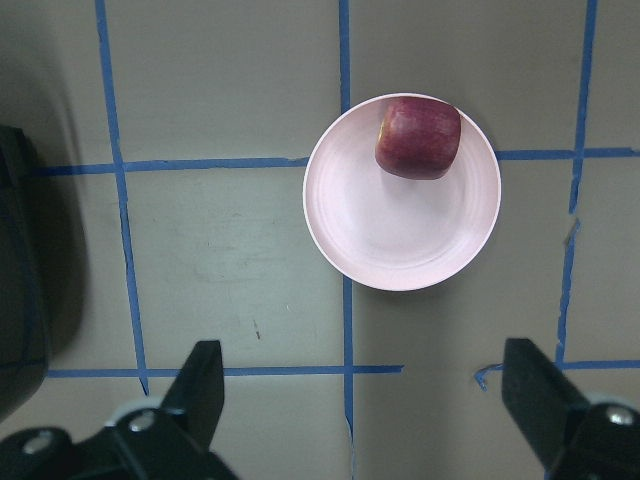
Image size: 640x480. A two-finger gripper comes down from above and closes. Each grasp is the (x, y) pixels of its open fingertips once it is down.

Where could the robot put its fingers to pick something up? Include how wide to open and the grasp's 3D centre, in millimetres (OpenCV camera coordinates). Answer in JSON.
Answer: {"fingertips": [[369, 127], [462, 149]], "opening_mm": 89, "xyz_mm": [81, -91, 430]}

